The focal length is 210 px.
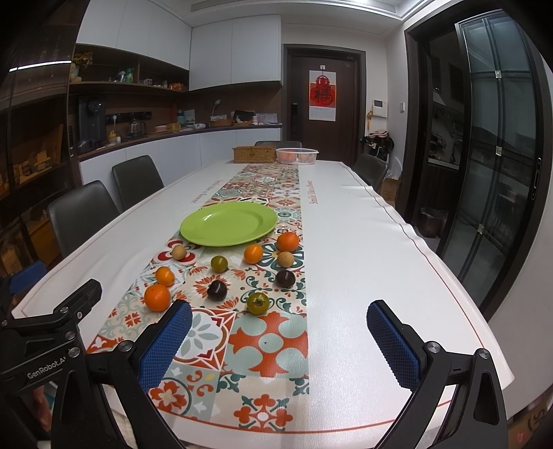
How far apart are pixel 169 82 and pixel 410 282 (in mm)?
2768

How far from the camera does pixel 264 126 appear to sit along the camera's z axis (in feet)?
6.58

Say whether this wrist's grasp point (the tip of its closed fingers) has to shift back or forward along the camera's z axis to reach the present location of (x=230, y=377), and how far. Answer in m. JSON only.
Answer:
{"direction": "forward", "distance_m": 0.053}

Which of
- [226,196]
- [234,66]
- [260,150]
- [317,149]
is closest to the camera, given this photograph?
[226,196]

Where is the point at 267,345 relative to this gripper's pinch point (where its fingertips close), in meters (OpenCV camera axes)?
(-0.015, 0.087, 0.093)

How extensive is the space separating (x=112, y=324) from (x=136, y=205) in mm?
562

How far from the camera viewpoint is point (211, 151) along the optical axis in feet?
6.98

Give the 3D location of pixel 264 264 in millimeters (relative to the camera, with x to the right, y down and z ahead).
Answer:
(-26, 45, 360)

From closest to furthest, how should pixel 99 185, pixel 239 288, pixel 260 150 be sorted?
pixel 239 288 < pixel 99 185 < pixel 260 150

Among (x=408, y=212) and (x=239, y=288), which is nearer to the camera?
(x=239, y=288)

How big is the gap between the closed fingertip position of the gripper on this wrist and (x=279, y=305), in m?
0.16

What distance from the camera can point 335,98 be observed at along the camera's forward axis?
7.086 feet

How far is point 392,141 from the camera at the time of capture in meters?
1.95

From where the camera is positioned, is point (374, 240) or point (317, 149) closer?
point (374, 240)

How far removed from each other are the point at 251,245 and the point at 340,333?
20.2 centimetres

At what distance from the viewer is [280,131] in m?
2.03

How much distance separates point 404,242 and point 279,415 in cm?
42.3

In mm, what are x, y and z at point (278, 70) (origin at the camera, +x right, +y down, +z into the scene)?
(-18, -1689, 1667)

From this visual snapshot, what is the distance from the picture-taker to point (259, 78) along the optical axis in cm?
171.4

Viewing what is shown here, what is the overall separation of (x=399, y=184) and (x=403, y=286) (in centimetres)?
201.4

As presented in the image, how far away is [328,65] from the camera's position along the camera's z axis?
193.8 centimetres

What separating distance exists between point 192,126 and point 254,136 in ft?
2.57

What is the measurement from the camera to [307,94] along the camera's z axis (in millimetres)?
2166

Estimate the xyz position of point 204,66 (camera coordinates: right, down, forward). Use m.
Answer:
(-0.810, -1.855, 1.638)

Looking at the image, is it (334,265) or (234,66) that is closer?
(334,265)

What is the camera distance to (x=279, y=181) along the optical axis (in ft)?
2.75

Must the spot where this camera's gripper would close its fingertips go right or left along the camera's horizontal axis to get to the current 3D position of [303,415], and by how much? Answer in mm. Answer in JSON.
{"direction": "right", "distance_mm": 21}
